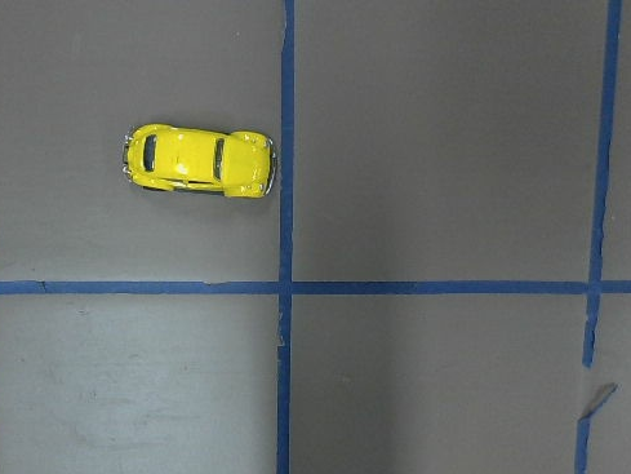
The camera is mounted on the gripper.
Question: What's the car's width? Answer in inches. Return JSON.
Answer: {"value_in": 1.7}

Question: Looking at this picture, how long is the car? Answer in inches. Return JSON.
Answer: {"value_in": 4.5}

Question: From this vantage point, how far off is the car? Answer in inches. Return JSON.
Answer: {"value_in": 16.8}

